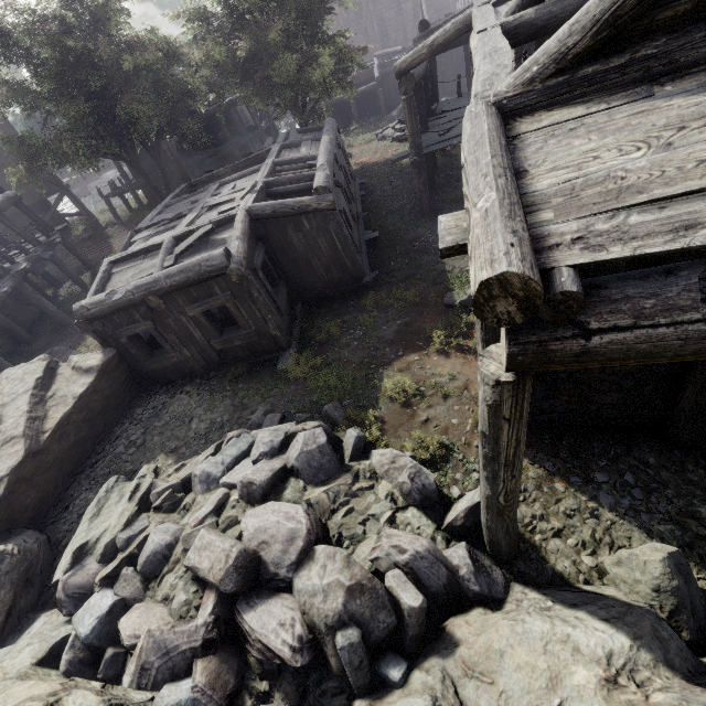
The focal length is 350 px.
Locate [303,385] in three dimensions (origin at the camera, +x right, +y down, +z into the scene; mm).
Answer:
(-1210, 802, 8703)

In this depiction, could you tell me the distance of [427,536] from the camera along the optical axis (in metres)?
4.97

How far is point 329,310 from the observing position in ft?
35.5

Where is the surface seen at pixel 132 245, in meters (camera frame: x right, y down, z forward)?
(-7.03, -3.44, 11.28)

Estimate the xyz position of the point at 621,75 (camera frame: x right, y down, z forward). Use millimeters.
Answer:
(2256, -2330, 2965)

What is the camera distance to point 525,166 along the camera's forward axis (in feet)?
9.47

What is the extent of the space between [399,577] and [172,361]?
27.5ft

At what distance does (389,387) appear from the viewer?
7.70m

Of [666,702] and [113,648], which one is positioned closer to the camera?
[666,702]

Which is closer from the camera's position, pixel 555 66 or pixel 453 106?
pixel 555 66

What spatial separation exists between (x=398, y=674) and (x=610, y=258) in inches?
171

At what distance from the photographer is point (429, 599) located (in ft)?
14.3

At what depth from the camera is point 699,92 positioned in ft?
8.67

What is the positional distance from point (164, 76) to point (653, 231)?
25.4 m

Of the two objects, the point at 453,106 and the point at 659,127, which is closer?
the point at 659,127

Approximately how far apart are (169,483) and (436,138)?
44.1ft

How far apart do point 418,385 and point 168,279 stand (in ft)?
20.6

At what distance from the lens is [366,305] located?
10.3 metres

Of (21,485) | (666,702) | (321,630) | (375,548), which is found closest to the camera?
(666,702)

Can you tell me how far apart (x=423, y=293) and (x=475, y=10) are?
7175 millimetres

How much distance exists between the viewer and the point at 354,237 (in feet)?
36.6

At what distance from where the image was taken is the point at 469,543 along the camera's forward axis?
16.4ft

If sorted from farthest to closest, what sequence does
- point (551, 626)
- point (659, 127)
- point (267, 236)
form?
point (267, 236) > point (551, 626) > point (659, 127)
